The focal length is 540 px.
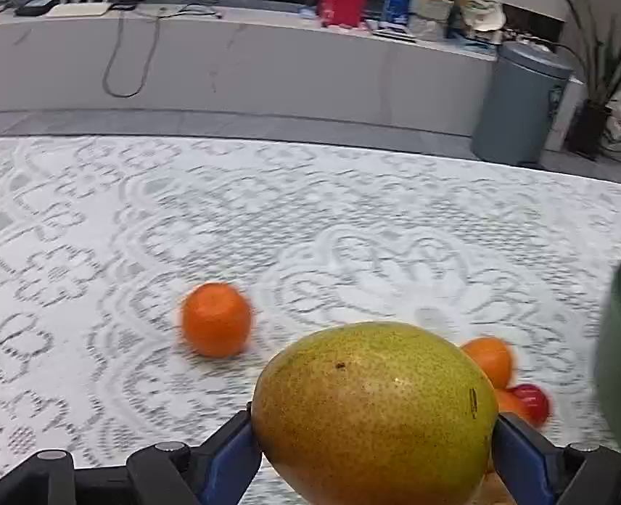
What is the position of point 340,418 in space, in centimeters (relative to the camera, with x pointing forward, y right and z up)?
(11.6, 0.6, -3.7)

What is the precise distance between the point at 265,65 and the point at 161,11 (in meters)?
0.384

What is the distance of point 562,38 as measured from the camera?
6.355 feet

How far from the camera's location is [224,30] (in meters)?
1.554

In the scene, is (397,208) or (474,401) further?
(397,208)

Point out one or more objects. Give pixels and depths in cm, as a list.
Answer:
- desk [15, 259]: 36.4 cm
- yellow-green pear [374, 426]: 11.3 cm

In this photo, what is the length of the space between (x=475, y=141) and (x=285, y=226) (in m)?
1.494

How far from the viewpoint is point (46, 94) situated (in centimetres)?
155.8

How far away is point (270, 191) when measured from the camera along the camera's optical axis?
19.36 inches

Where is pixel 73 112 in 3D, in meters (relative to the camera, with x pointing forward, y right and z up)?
(1.605, -0.777, 0.460)

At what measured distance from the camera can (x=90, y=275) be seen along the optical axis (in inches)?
14.24

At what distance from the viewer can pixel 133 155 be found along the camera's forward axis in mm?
518

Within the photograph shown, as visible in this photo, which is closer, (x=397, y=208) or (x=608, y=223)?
(x=397, y=208)

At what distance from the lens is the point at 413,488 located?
0.111 metres

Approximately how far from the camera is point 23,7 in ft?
4.850

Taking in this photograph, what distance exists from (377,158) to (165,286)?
1.013 ft

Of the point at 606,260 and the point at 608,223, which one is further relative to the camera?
the point at 608,223

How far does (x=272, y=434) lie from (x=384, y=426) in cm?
2.9
